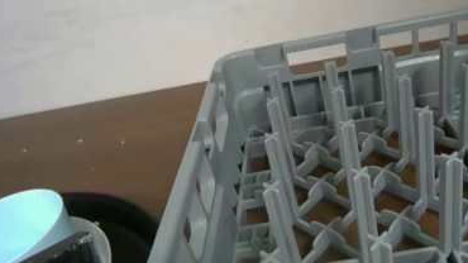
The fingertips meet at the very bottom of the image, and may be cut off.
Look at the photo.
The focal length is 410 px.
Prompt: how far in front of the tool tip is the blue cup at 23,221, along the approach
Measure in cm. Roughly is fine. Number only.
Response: 15

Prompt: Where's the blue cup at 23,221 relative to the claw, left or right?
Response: left

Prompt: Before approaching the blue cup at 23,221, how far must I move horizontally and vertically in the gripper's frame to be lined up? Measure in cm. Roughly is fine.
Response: left: 19, down: 12

